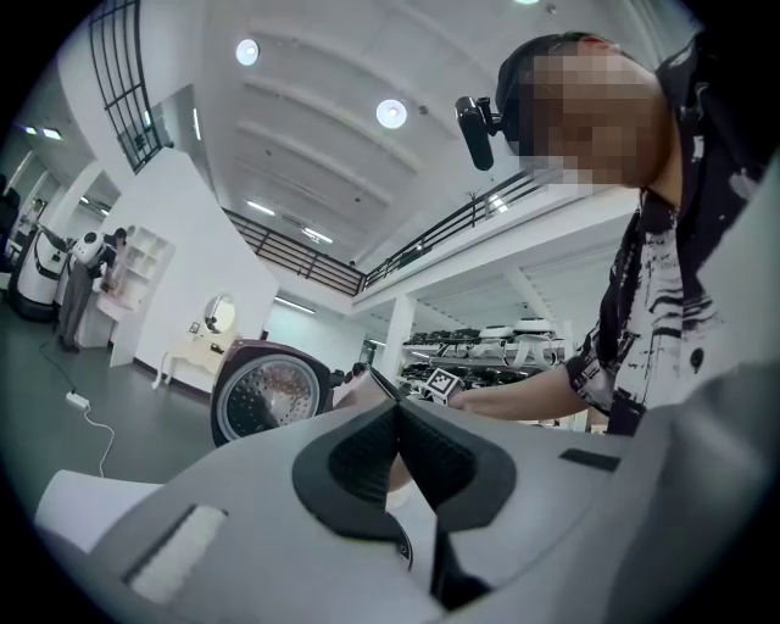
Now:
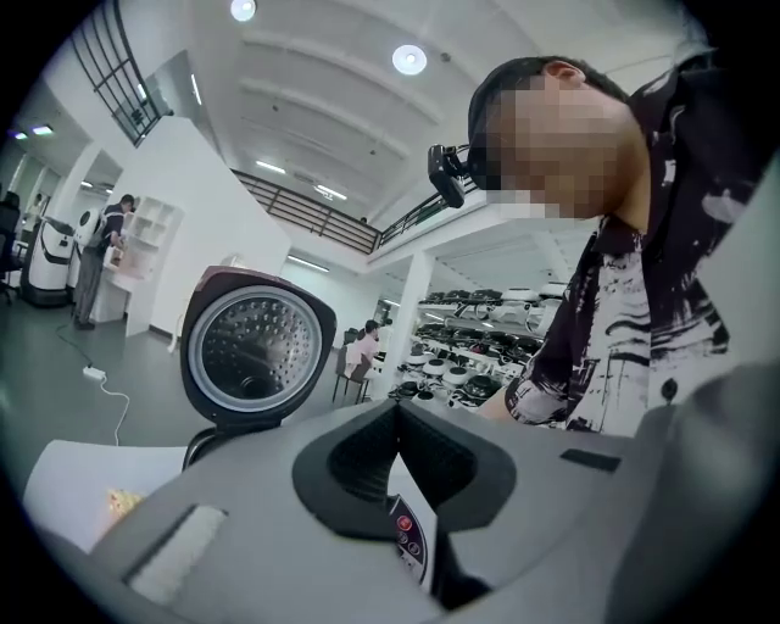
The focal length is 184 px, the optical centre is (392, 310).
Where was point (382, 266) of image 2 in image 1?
[366, 308]
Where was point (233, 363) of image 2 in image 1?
[249, 412]
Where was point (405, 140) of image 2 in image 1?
[387, 188]
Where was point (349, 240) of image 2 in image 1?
[334, 283]
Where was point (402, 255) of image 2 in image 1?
[386, 298]
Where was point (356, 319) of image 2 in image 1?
[342, 361]
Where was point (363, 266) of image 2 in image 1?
[349, 308]
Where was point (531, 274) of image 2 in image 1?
[507, 311]
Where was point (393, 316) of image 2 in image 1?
[378, 356]
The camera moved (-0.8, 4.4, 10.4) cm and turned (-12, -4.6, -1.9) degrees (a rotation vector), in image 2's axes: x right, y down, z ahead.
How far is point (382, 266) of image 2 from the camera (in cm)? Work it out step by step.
Match in image 1: (366, 308)
Lens distortion: small
With the camera's turn undone = (366, 308) rotated by (12, 4.6, 1.9) degrees = (381, 268)
Shift in y = 268 - 266 = 2 px, too small to triangulate
Estimated depth ≈ 375.4 cm
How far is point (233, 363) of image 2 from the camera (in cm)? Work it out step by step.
Match in image 1: (249, 412)
Lens distortion: too large to triangulate
Estimated depth ≈ 23.9 cm
